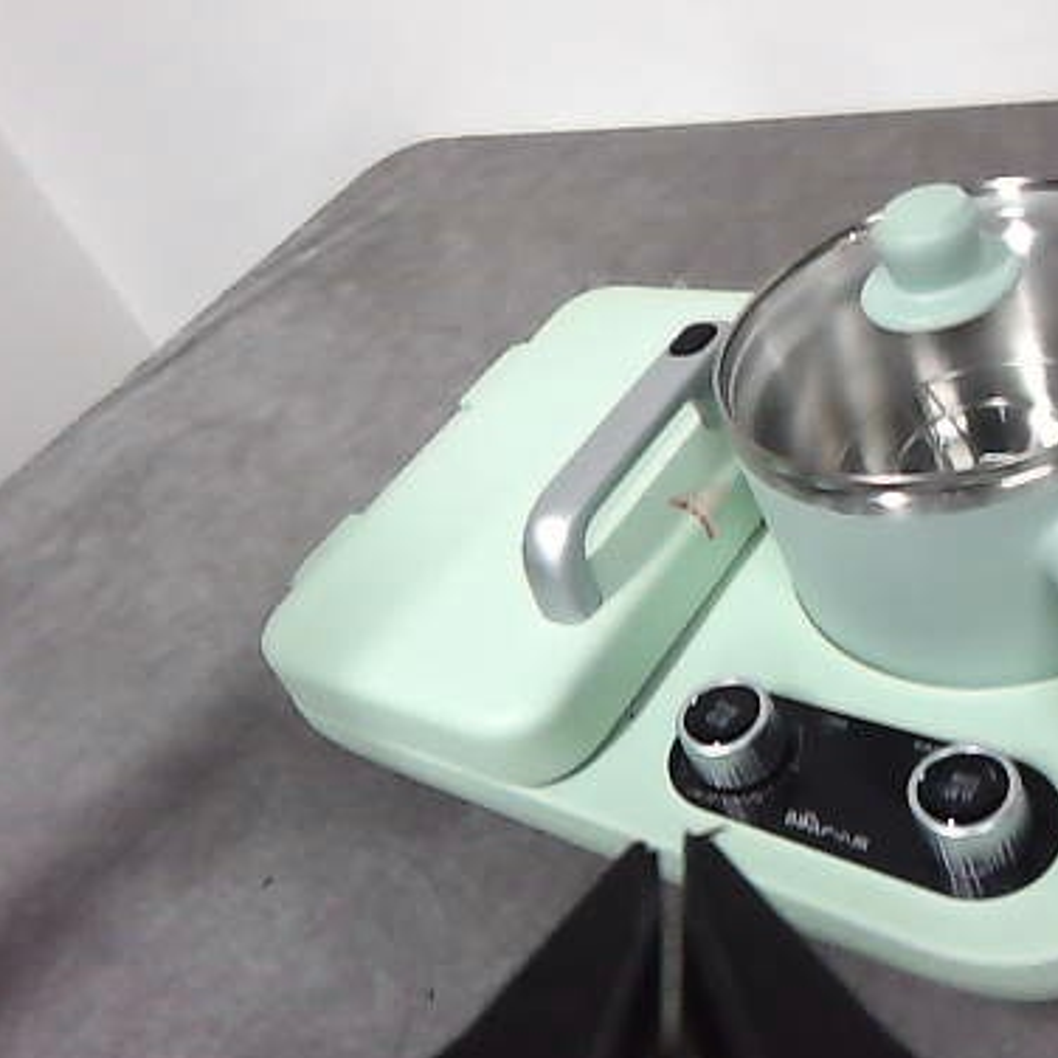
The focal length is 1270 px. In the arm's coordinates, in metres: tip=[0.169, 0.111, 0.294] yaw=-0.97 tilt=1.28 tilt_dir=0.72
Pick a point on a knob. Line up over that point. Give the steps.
Knob: at (733, 730)
Going straight down, the gripper lands: below the image
Gap right in the image ≈ -0.053 m
Gap up in the image ≈ 0.213 m
Image right, in the arm's axes = (cos(yaw), sin(yaw)) = (cos(-0.97), sin(-0.97)) = (0.565, -0.825)
Image up, in the arm's axes = (-sin(yaw), cos(yaw)) = (0.825, 0.565)
Move = gap right × image right + gap up × image up = -0.053 × (0.565, -0.825) + 0.213 × (0.825, 0.565) = (0.146, 0.164) m
Target = tip + move = (0.169, 0.111) + (0.146, 0.164) = (0.315, 0.275) m
Distance to move = √(0.146² + 0.164²) = 0.220 m
Already lined up (within 0.02 m)? 0.220 ≥ 0.02, so no
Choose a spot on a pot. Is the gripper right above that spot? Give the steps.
Pot: at (969, 398)
Going straight down, the gripper lands: below the image
Gap right in the image ≈ 0.049 m
Gap up in the image ≈ 0.284 m
Image right, in the arm's axes = (cos(yaw), sin(yaw)) = (cos(-0.97), sin(-0.97)) = (0.565, -0.825)
Image up, in the arm's axes = (-sin(yaw), cos(yaw)) = (0.825, 0.565)
Move = gap right × image right + gap up × image up = 0.049 × (0.565, -0.825) + 0.284 × (0.825, 0.565) = (0.262, 0.120) m
Target = tip + move = (0.169, 0.111) + (0.262, 0.120) = (0.431, 0.231) m
Distance to move = √(0.262² + 0.120²) = 0.288 m
Lined up (within 0.02 m)? 0.288 ≥ 0.02, so no
